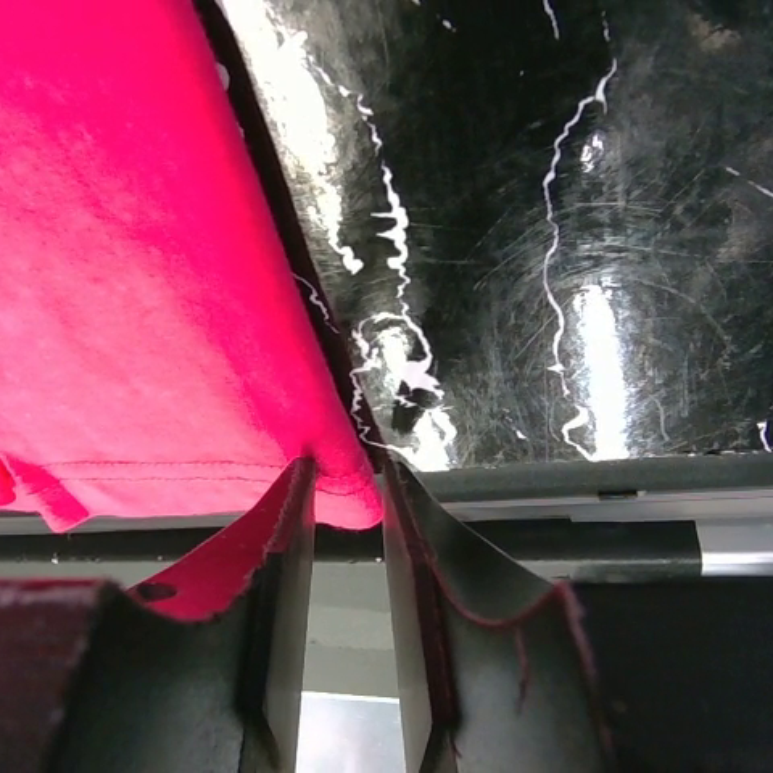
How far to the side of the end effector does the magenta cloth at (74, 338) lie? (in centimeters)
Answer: That's 5.9 cm left.
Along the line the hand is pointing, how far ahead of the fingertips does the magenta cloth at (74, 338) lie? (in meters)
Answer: 0.016 m more.
